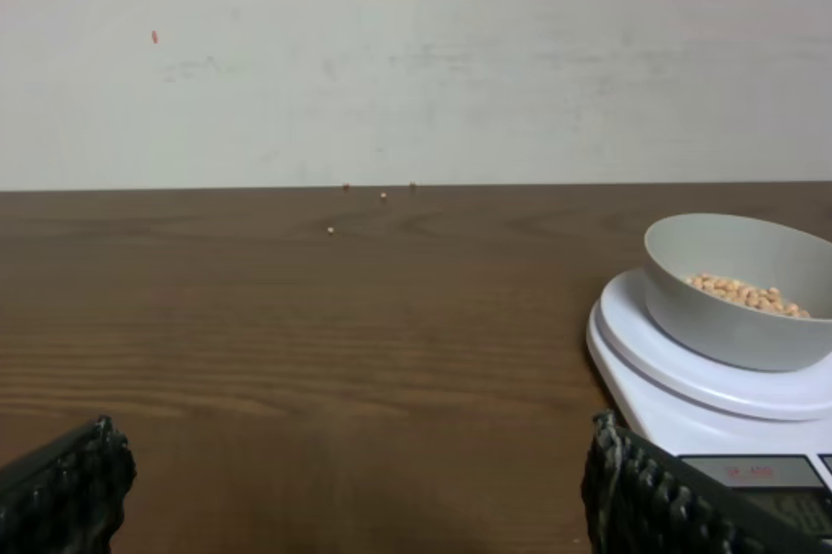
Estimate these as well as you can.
Straight-line distance, gripper fingertips to the bowl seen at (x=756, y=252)?
36.1 cm

What's the sideways correction so the jaws line up with the scale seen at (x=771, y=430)?
Right: 21.5 cm

How far forward must the end effector still travel before its fingertips draw even with the scale?
13.6 cm

